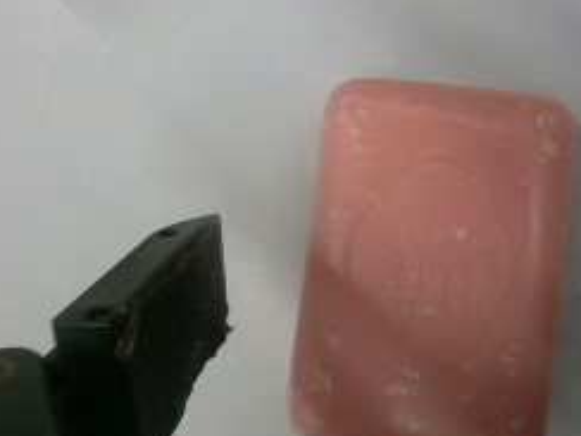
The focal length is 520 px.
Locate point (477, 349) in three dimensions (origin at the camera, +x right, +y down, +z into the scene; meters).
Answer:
(0.036, 0.025, 0.095)

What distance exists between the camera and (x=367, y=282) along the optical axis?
103 millimetres

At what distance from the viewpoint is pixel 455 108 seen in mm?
102

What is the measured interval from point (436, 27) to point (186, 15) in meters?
0.070

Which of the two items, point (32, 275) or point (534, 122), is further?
point (32, 275)

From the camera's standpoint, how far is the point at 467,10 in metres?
0.130

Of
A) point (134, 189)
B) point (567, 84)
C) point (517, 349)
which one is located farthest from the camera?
point (134, 189)

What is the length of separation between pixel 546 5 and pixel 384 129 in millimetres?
62

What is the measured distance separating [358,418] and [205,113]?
0.296ft

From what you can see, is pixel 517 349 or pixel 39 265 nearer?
pixel 517 349

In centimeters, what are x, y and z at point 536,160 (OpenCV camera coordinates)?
(4.9, -1.1, 9.6)

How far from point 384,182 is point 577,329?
0.205 ft

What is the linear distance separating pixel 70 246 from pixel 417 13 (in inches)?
4.55

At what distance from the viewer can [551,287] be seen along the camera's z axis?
94mm

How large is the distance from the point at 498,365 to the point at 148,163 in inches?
4.19

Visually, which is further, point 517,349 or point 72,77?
point 72,77

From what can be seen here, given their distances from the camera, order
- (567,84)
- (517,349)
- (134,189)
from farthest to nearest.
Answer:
(134,189) → (567,84) → (517,349)

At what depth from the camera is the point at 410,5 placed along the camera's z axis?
0.134 meters

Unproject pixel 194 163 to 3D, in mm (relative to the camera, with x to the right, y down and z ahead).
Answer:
(-26, -15, 148)

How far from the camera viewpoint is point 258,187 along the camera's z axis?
14.2 centimetres

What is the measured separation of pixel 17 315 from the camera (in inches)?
6.27

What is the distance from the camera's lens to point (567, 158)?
9.7cm

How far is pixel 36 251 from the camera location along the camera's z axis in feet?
0.522
